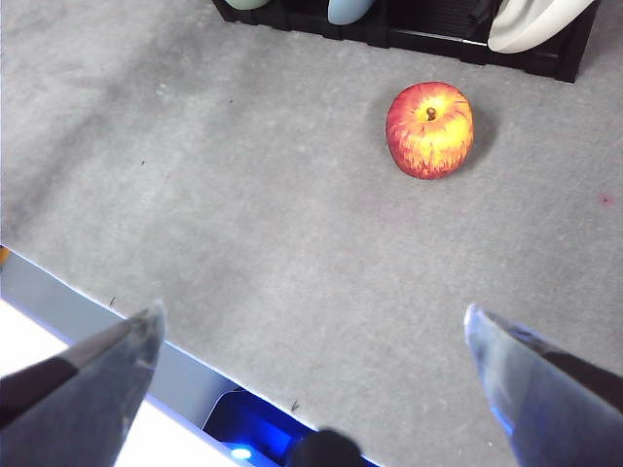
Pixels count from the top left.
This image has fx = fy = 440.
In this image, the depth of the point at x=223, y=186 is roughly 45.5 centimetres.
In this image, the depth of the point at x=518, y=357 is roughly 10.6 centimetres.
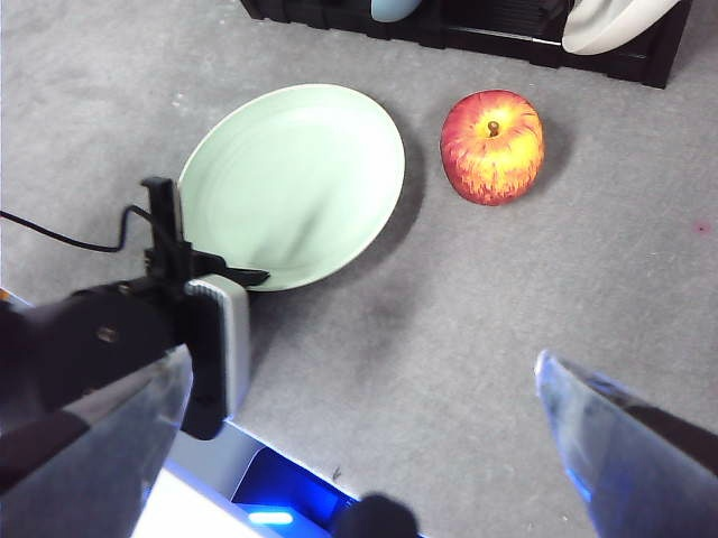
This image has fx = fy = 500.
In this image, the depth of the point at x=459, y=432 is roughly 33.4 centimetres.
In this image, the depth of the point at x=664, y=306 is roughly 32.3 centimetres.
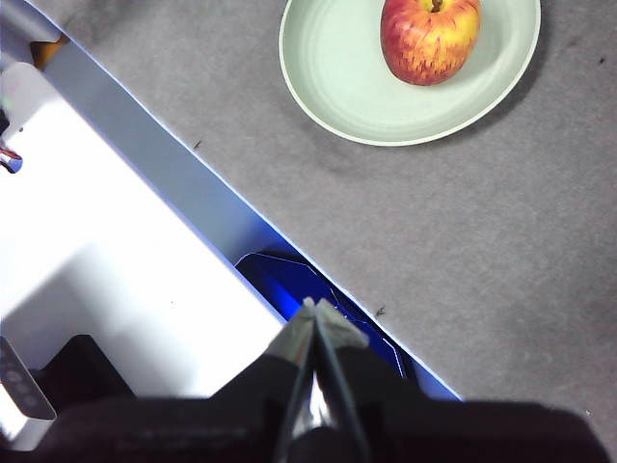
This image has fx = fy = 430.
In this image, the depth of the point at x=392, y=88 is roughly 35.8 centimetres.
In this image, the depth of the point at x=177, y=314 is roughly 37.1 centimetres.
